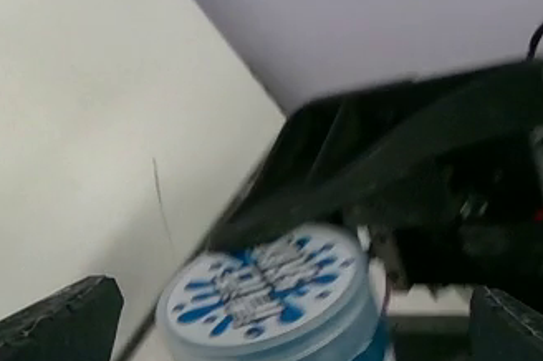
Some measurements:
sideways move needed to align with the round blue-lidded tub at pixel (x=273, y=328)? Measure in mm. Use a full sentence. To line the gripper up with the round blue-lidded tub at pixel (x=273, y=328), it needs to move 6 millimeters to the left.
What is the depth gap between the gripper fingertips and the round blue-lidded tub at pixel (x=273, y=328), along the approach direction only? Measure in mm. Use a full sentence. Projected onto the approach axis, the distance from the fingertips to the round blue-lidded tub at pixel (x=273, y=328) comes to 9 millimeters.
